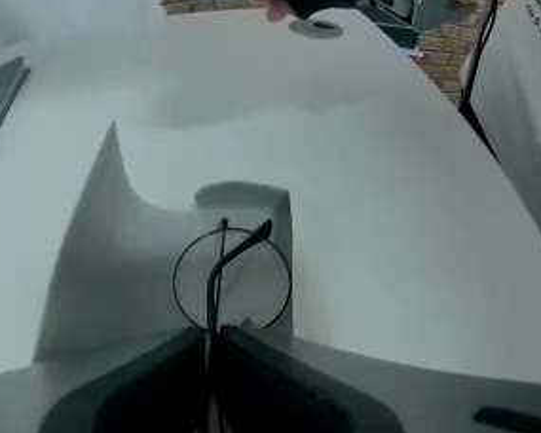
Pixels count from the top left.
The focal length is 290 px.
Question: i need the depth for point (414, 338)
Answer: 13.4 centimetres

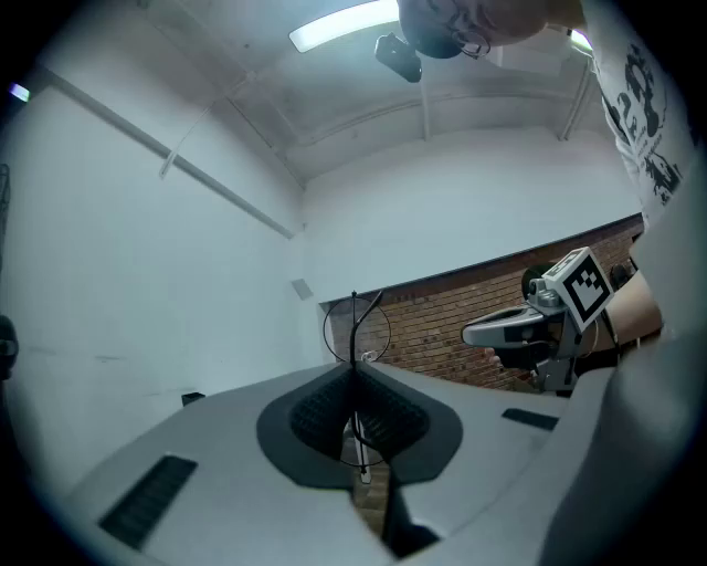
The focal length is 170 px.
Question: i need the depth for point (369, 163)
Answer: 181.8 centimetres

